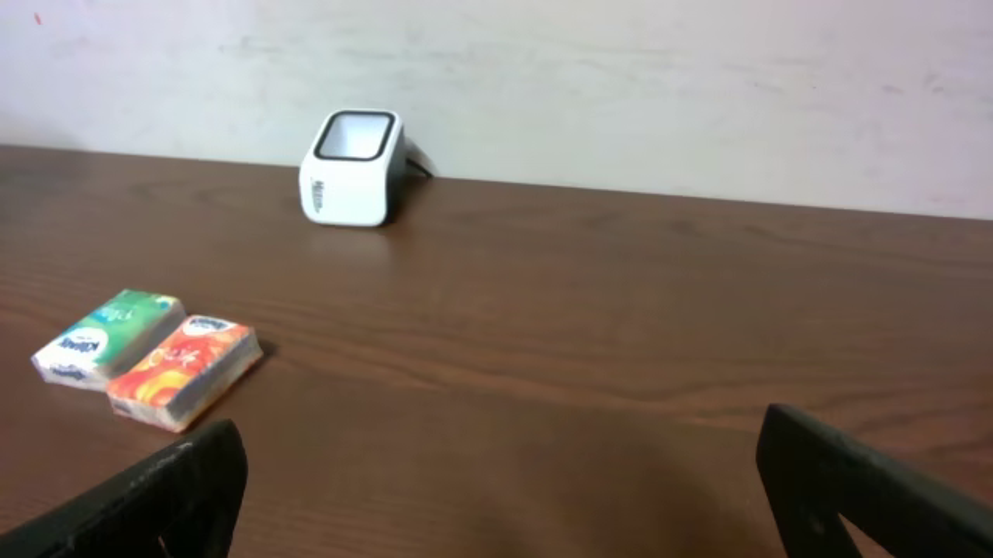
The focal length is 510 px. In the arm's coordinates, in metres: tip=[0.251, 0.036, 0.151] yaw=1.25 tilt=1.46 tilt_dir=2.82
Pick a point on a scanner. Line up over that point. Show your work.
Scanner: pixel (356, 168)
Going straight down, the gripper lands: below the picture
Offset right in the picture ≈ -0.131 m
Offset up in the picture ≈ 0.398 m
Picture right, in the arm's axes = (cos(yaw), sin(yaw)) = (cos(1.25), sin(1.25)) = (0.315, 0.949)
Picture up, in the arm's axes = (-sin(yaw), cos(yaw)) = (-0.949, 0.315)
Move = offset right × picture right + offset up × picture up = -0.131 × (0.315, 0.949) + 0.398 × (-0.949, 0.315) = (-0.419, 0.001) m
Goal = tip + move = (0.251, 0.036) + (-0.419, 0.001) = (-0.168, 0.037) m
Length of the move = √((-0.419)² + 0.001²) = 0.419 m
Lined up already (within 0.02 m)? 0.419 ≥ 0.02, so no
